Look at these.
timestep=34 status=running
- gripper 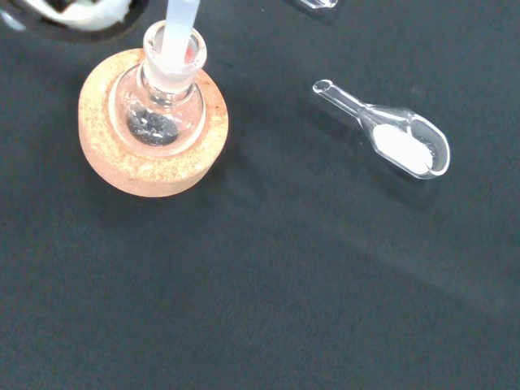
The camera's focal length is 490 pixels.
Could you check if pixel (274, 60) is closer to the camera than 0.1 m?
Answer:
Nope.
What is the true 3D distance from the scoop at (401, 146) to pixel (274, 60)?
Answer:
0.106 m.
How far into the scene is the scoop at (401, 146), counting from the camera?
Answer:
0.344 m.
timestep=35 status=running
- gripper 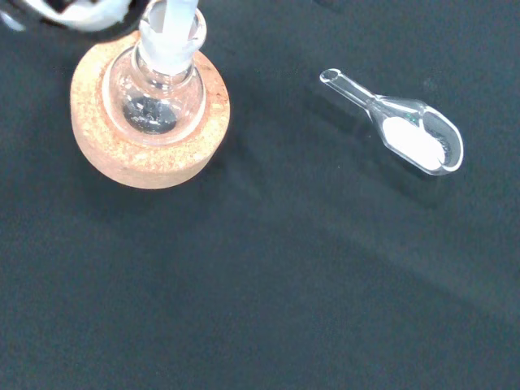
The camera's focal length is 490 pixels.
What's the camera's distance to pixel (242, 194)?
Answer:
0.285 m.
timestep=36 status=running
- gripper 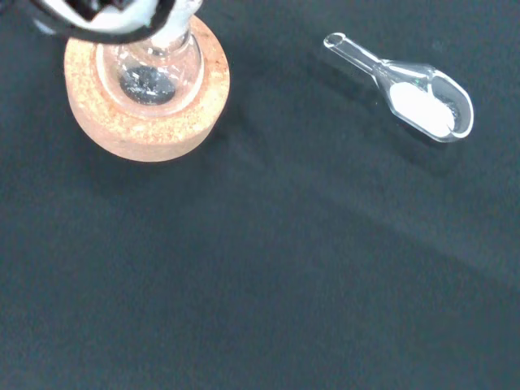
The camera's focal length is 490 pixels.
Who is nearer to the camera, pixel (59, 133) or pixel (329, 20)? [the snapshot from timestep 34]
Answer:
Pixel (59, 133).
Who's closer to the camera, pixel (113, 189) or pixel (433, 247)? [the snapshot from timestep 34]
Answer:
Pixel (113, 189).
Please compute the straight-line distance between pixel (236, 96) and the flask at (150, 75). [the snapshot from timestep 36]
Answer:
0.067 m.
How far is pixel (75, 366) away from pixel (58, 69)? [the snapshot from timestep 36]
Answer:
0.148 m.
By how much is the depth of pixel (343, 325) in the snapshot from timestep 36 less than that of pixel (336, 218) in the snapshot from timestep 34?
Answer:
0.046 m.
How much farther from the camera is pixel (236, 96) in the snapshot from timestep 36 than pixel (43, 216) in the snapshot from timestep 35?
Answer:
0.041 m.
